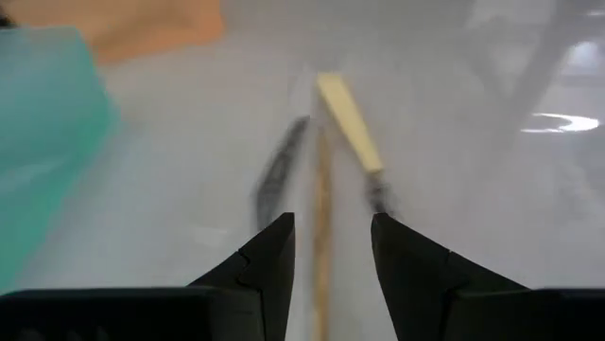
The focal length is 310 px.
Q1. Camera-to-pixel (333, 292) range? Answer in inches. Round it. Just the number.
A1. 6

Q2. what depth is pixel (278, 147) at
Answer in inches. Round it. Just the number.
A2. 9

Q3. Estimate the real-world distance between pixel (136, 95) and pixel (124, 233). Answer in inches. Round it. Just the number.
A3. 6

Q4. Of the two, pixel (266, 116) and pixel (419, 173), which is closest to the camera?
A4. pixel (419, 173)

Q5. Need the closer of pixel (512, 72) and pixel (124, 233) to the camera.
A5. pixel (124, 233)

